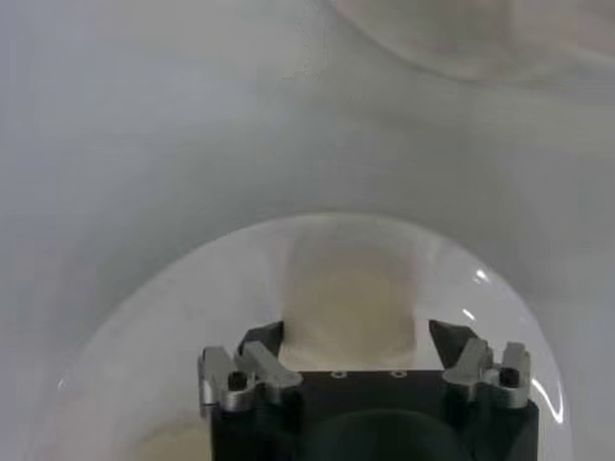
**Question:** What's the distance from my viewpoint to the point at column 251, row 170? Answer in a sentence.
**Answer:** The camera depth at the point at column 251, row 170 is 9.5 in.

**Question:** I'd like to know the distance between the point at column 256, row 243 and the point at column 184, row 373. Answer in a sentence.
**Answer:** The vector from the point at column 256, row 243 to the point at column 184, row 373 has a length of 3.3 in.

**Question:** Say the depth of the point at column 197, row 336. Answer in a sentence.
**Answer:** Relative to the camera, the point at column 197, row 336 sits at a depth of 9.1 in.

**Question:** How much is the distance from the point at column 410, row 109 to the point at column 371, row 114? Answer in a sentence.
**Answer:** From the point at column 410, row 109 to the point at column 371, row 114 it is 1.0 in.

